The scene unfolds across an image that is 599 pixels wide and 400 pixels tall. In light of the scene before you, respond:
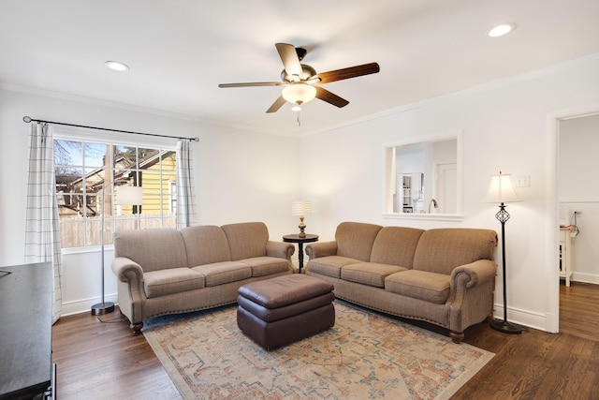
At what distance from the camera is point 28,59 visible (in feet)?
8.85

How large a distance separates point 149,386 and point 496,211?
3.69m

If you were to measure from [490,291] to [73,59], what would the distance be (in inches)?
184

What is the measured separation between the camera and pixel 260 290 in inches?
109

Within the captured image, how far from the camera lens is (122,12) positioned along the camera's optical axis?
2029mm

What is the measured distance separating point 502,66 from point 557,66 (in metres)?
0.50

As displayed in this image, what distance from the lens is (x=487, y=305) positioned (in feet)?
10.3

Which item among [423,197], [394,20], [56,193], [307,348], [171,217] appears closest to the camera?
[394,20]

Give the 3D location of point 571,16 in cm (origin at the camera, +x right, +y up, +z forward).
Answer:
(190, 128, 211)

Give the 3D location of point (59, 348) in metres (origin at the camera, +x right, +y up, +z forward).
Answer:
(-2.19, -1.35, 2.75)

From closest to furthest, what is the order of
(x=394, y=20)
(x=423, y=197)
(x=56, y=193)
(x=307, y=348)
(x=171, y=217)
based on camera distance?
(x=394, y=20) → (x=307, y=348) → (x=56, y=193) → (x=171, y=217) → (x=423, y=197)

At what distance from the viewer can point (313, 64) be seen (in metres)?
2.84

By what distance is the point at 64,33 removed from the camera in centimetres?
228

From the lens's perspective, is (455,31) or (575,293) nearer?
(455,31)

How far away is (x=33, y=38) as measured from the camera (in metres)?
2.35

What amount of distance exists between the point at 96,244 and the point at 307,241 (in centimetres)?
289

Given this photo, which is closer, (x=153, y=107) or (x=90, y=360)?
(x=90, y=360)

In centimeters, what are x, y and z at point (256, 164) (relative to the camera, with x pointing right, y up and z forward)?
(-75, 63, 533)

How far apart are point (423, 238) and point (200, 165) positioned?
3.36 metres

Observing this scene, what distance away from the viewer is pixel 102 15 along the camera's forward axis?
6.75 ft

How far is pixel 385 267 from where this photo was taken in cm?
361

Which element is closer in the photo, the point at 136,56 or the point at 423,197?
the point at 136,56

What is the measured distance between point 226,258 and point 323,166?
2.38 m
